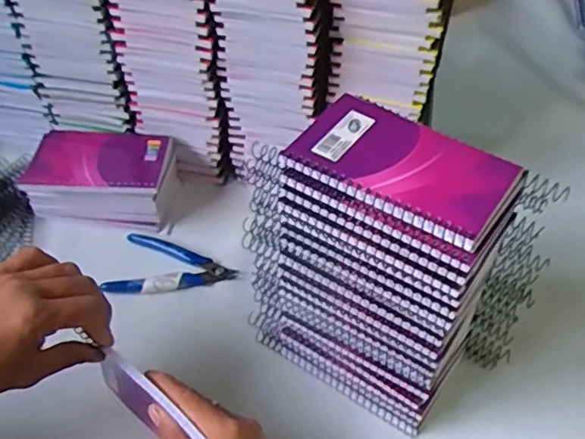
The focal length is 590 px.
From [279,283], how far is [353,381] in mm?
100

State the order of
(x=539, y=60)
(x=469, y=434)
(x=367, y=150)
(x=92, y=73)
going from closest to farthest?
1. (x=367, y=150)
2. (x=469, y=434)
3. (x=92, y=73)
4. (x=539, y=60)

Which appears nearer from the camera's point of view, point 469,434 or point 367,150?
point 367,150

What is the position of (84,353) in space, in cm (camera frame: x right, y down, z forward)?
(-14.9, 9.6, 42.1)

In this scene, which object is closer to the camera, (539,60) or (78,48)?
(78,48)

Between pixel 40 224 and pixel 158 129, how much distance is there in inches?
6.19

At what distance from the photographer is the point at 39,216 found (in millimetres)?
603

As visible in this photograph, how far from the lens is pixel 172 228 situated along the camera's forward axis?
0.598 metres

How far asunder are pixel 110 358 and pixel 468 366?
29.1cm

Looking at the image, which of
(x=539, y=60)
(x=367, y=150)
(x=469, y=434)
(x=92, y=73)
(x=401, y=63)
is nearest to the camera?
(x=367, y=150)

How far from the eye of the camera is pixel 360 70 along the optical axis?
52.9 centimetres

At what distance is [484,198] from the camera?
1.115ft

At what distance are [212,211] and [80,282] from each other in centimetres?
22.5

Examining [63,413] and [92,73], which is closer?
[63,413]

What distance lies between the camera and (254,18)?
0.487 metres

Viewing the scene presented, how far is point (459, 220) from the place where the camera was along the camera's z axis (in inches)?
12.98

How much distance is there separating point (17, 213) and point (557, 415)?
0.542m

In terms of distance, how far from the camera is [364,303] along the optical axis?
40.2 cm

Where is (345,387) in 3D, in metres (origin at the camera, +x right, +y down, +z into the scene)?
(0.043, 0.137, 0.475)

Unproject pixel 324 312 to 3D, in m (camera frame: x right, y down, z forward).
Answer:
(0.024, 0.069, 0.433)

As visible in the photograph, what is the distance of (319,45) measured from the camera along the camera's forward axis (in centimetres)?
50.8

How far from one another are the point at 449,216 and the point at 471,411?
0.710ft

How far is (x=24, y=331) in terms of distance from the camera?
368 mm
